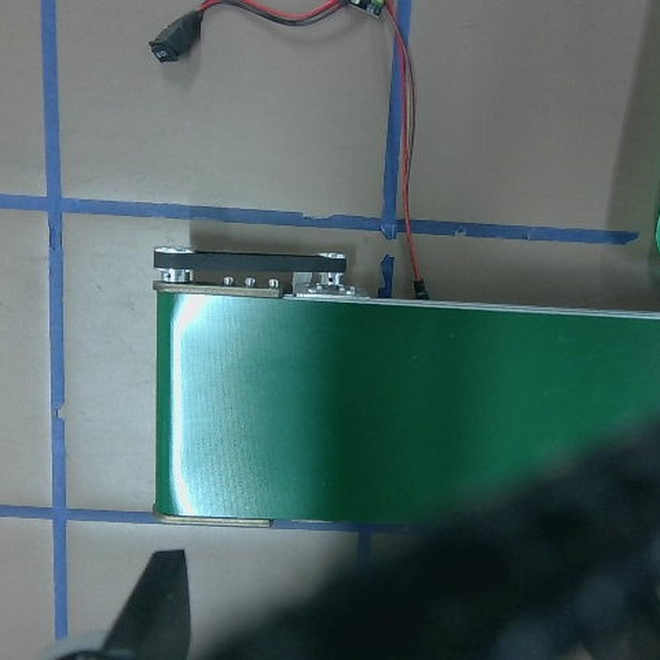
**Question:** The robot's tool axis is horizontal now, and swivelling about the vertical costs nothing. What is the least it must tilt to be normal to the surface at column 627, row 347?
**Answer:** 85°

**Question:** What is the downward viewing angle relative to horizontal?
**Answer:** 78°

